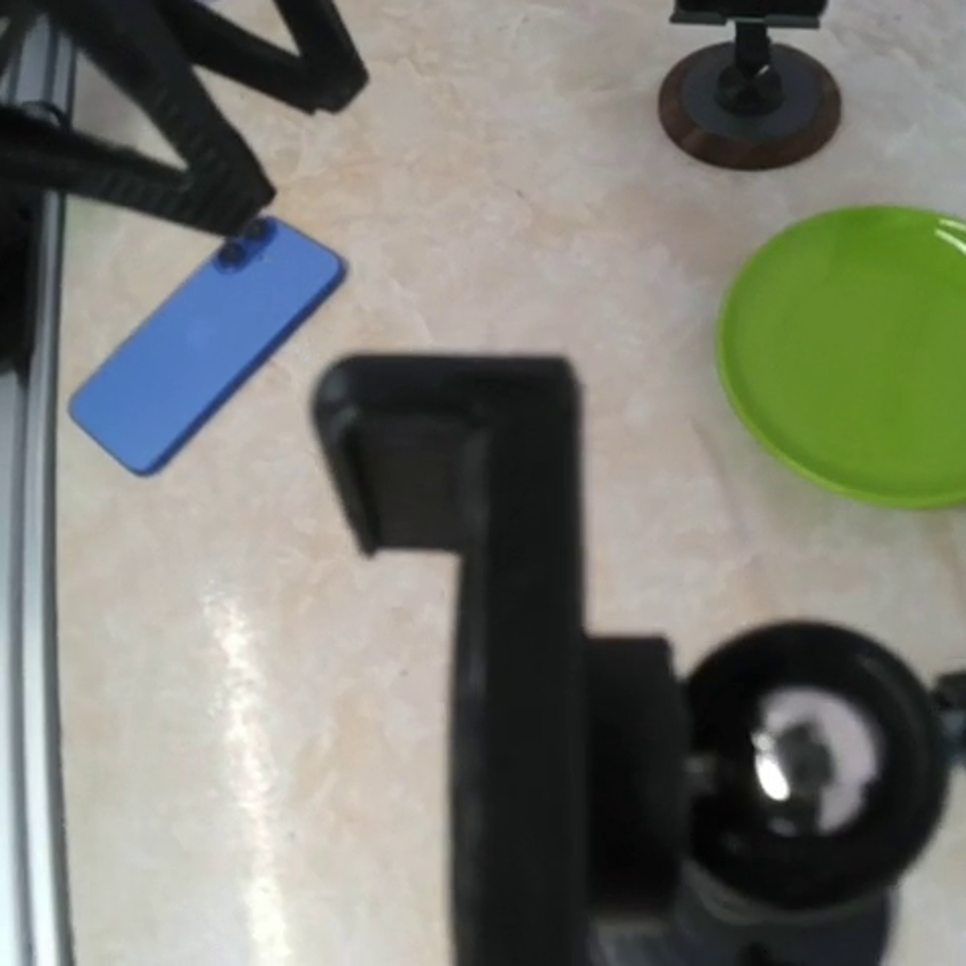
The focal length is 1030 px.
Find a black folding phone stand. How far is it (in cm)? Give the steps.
Location: (748, 106)
Opposite edges: (665, 82), (833, 82)
Size in the image = 833 - 665 = 168 px
True size ≈ 8.7 cm
Depth = focal length × true size / size in the image = 1030 × 8.7 / 168 = 53.3 cm
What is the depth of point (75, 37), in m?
0.169
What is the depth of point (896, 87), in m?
0.497
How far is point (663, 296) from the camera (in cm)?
46.3
